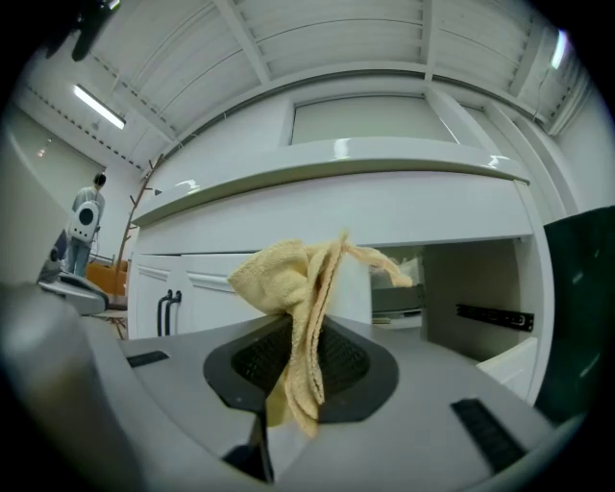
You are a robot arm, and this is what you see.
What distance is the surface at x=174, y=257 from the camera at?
0.221 meters
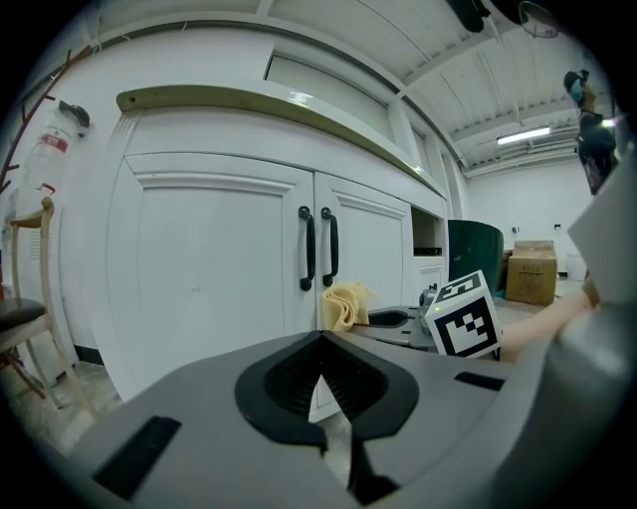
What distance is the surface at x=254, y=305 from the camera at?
0.185 meters
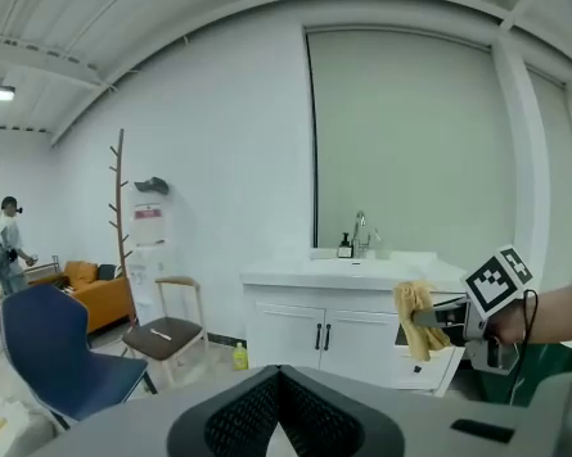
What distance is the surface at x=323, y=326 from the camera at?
0.702 meters
